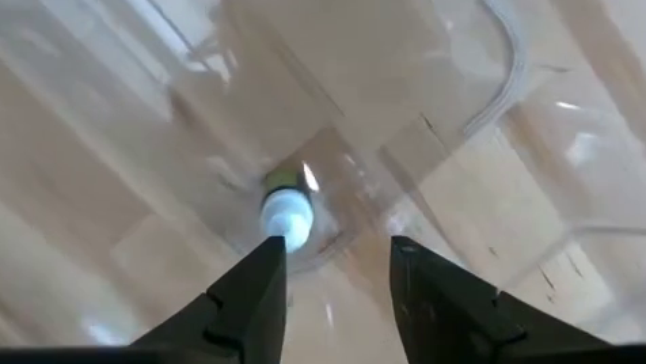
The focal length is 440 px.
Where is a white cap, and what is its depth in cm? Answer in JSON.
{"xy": [288, 212], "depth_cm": 14.6}
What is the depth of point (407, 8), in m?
0.167
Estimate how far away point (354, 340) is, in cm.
21.0
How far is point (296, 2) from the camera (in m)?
0.165
